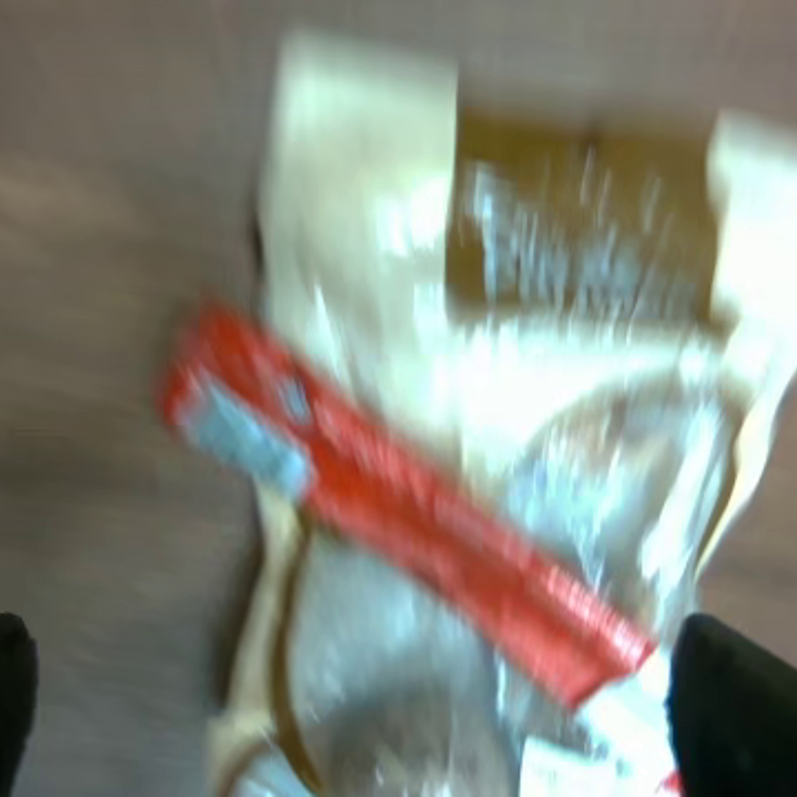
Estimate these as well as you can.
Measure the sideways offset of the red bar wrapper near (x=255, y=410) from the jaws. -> left by 2.1 centimeters
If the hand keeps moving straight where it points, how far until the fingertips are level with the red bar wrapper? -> about 9.0 centimeters
